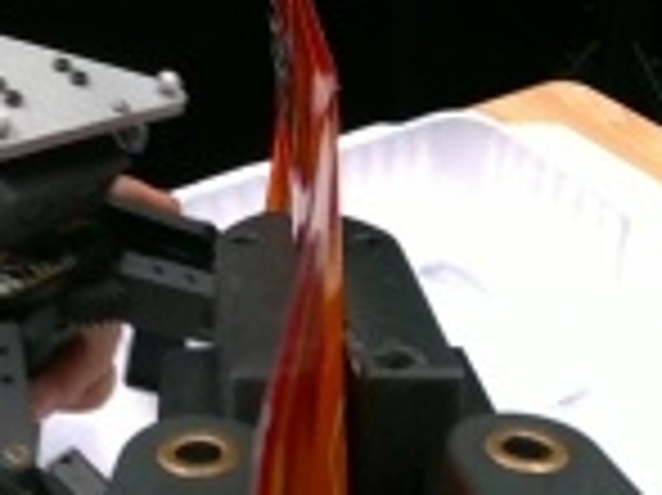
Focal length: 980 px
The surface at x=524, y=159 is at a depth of 20 inches.
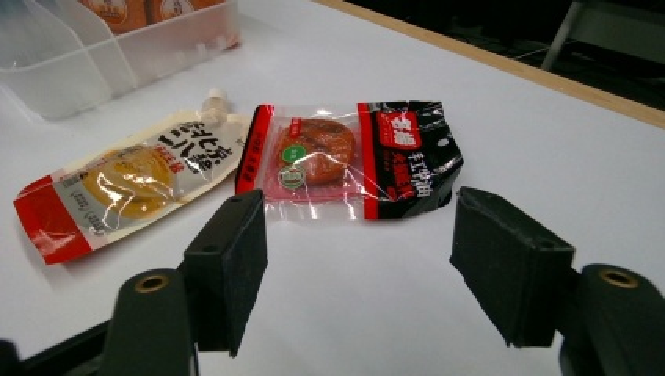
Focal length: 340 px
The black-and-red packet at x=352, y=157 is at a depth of 9 inches.
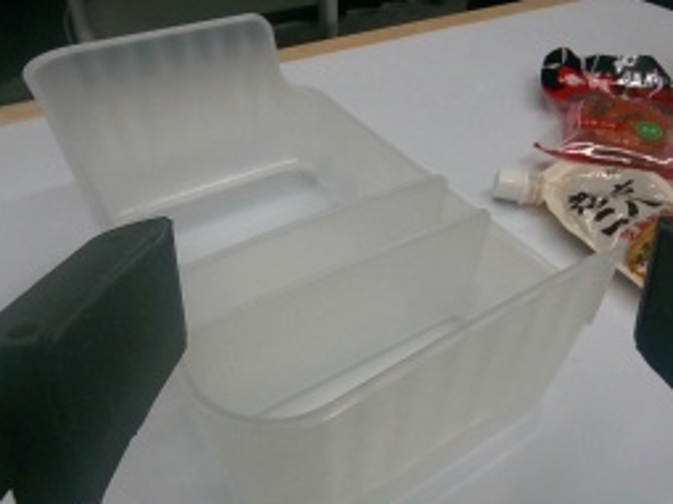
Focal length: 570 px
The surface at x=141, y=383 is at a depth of 3 inches.
